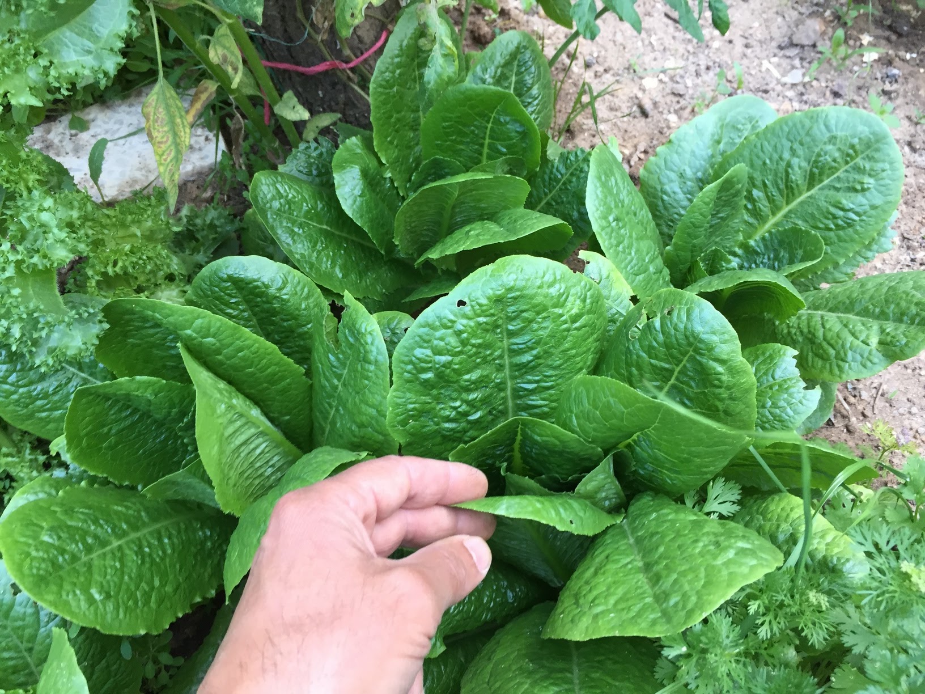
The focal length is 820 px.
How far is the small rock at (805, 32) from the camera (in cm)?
66.5
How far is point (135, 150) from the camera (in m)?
0.59
